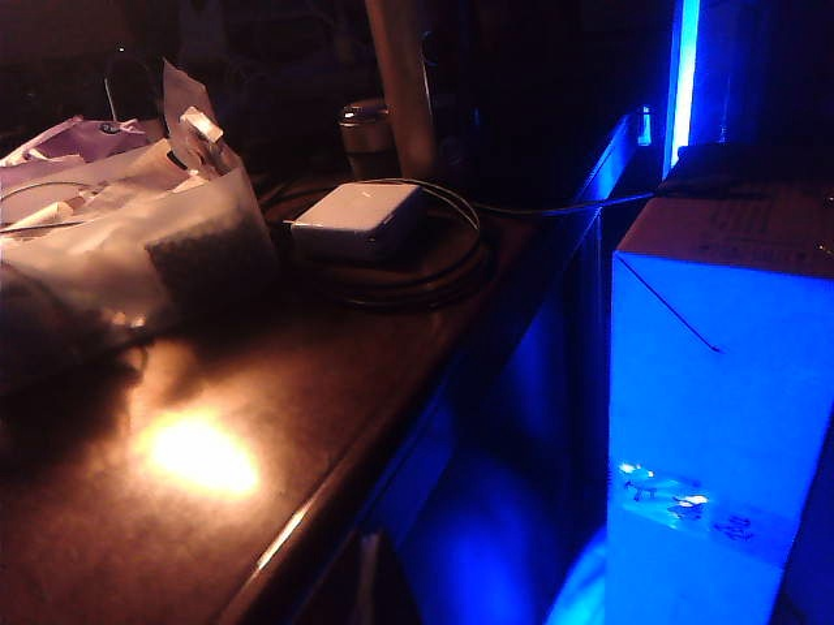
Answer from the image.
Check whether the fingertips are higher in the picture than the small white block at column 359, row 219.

No.

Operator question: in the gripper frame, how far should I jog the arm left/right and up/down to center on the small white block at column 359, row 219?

4.5cm to the left, then 8.5cm down.

